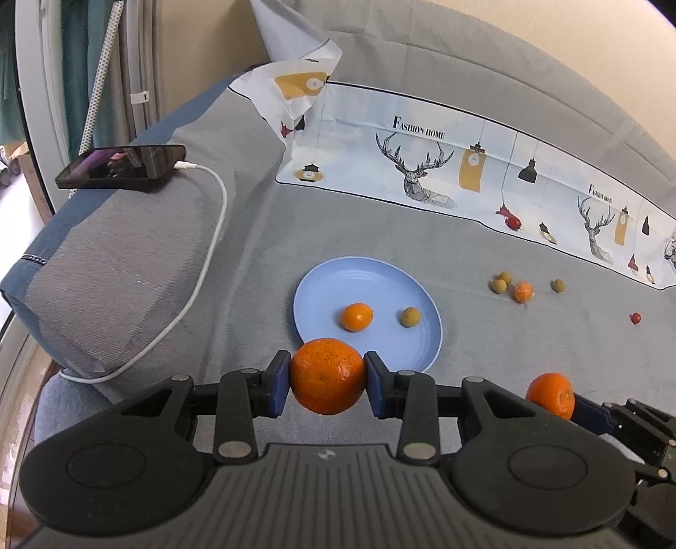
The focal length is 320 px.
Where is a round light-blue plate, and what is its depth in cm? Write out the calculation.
Location: (339, 283)
Endpoints: (298, 287), (442, 333)
Span in pixels = sqrt((442 - 298)^2 + (333 - 287)^2) = 151 px
Real span ≈ 19.3 cm
Depth = focal length * real span / span in pixels = 320 * 19.3 / 151 = 40.9 cm
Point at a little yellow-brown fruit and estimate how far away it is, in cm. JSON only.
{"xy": [412, 315], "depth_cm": 39.4}
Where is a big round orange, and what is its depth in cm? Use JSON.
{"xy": [327, 372], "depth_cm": 12.5}
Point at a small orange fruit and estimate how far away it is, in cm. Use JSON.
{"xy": [550, 391], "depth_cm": 14.3}
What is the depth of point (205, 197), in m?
0.297
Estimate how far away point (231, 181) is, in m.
0.339
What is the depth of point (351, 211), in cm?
55.2
